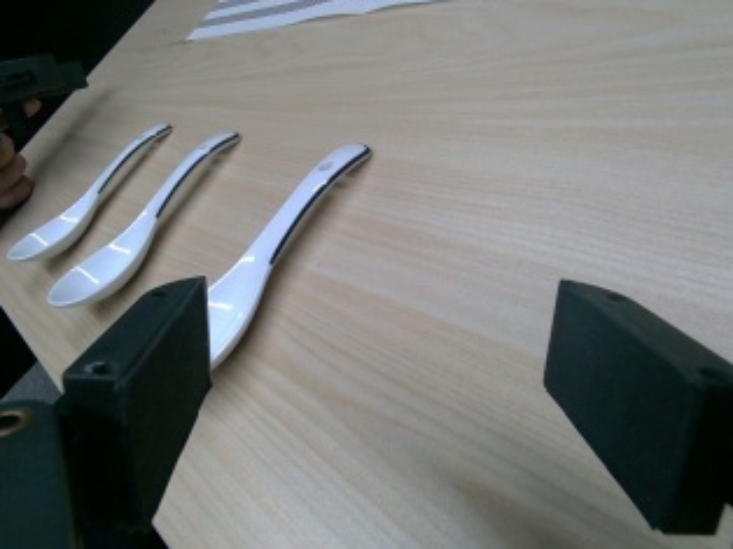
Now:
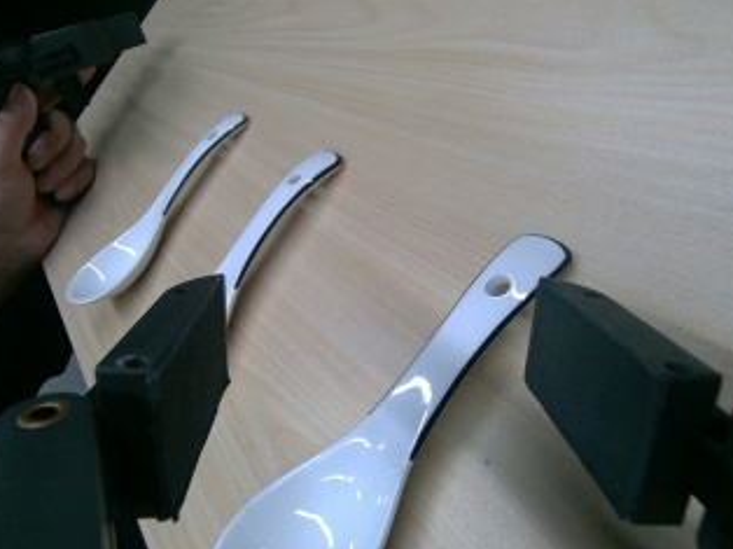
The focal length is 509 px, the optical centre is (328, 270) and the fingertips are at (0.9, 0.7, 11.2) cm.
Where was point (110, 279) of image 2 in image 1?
[49, 241]
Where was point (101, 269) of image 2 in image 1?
[41, 235]
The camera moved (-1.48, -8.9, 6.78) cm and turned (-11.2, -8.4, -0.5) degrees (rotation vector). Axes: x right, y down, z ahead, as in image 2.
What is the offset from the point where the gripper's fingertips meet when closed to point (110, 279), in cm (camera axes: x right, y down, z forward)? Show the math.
In image 1: (49, 241)
Lens distortion: small
Without the rotation = (49, 241) rotated by (11.2, 8.4, 0.5) degrees = (134, 142)
Parallax in y = 142 - 279 = -137 px
Pixels from centre = 142 - 270 = -128 px
Depth = (focal length · move down - pixels from centre · move ahead) / parallax = (509 · (-8.9) - (-128) · 6.78) / (-137) = (-4530.1 - (-867.84)) / (-137) = -3662.26 / (-137) = 26.7 cm
Right of the camera = (x - centre x) · depth / focal length = (110 - 328) · 26.7 / 509 = -11.4 cm
Down from the camera = (y - centre y) · depth / focal length = (279 - 270) · 26.7 / 509 = 0.5 cm
Offset = (right, down, depth) - fingertips = (-11.4, 0.5, 26.7) - (0.9, 0.7, 11.2) = (-12.3, -0.2, 15.5) cm
Between the fingers? no
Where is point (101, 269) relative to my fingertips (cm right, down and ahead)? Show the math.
In image 1: (41, 235)
Lens distortion: small
Without the rotation = (41, 235) rotated by (11.2, 8.4, 0.5) degrees = (126, 136)
Parallax in y = 136 - 269 = -133 px
Pixels from centre = 136 - 270 = -134 px
Depth = (focal length · move down - pixels from centre · move ahead) / parallax = (509 · (-8.9) - (-134) · 6.78) / (-133) = (-4530.1 - (-908.52)) / (-133) = -3621.58 / (-133) = 27.2 cm
Right of the camera = (x - centre x) · depth / focal length = (101 - 328) · 27.2 / 509 = -12.1 cm
Down from the camera = (y - centre y) · depth / focal length = (269 - 270) · 27.2 / 509 = -0.1 cm
Offset = (right, down, depth) - fingertips = (-12.1, -0.1, 27.2) - (0.9, 0.7, 11.2) = (-13.0, -0.8, 16.0) cm
Between the fingers? no
